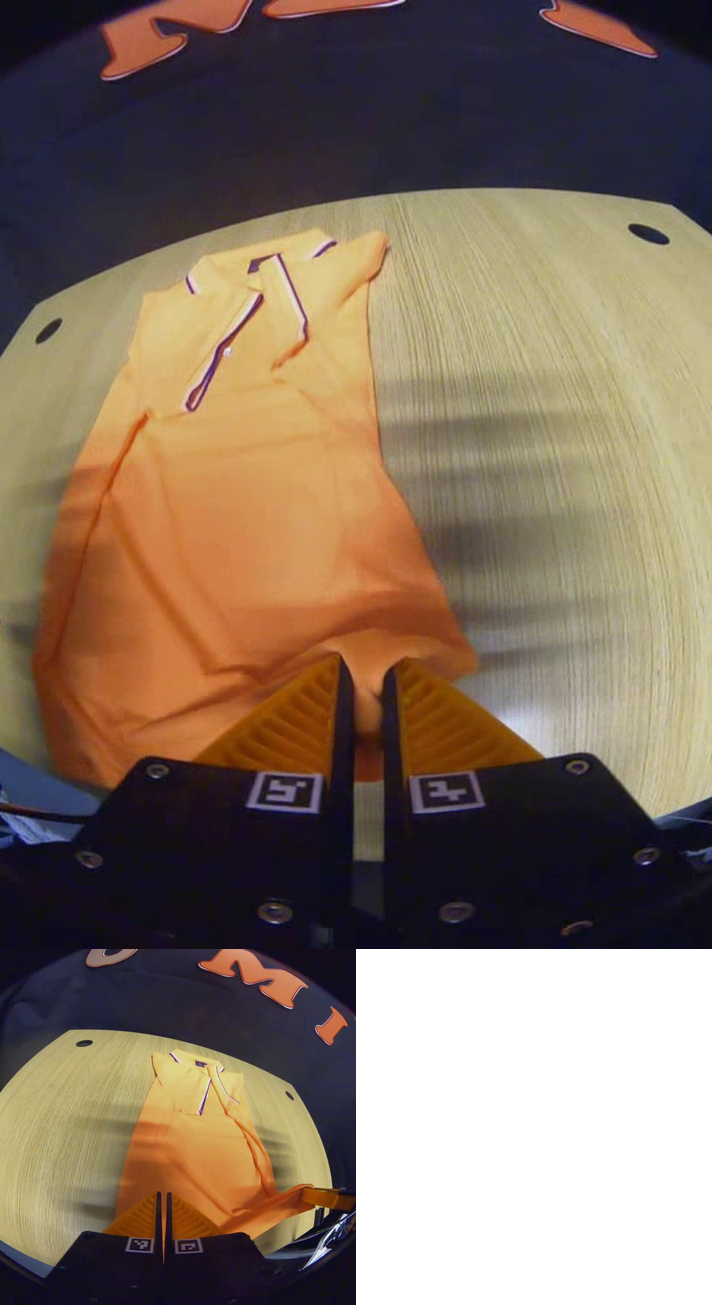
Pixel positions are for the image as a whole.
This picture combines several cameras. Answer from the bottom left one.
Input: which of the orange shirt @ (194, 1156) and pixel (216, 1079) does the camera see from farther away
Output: Pixel (216, 1079).
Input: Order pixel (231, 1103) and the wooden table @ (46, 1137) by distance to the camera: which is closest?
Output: The wooden table @ (46, 1137).
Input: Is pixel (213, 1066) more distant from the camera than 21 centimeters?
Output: Yes.
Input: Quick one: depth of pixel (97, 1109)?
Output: About 26.3 centimeters.
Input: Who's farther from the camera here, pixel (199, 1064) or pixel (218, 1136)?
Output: Pixel (199, 1064).
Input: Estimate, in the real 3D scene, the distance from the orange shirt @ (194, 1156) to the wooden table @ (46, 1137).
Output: About 26.0 centimeters.
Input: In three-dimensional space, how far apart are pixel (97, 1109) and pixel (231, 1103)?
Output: About 30.0 centimeters.
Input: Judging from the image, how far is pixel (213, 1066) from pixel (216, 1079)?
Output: About 6.9 centimeters.
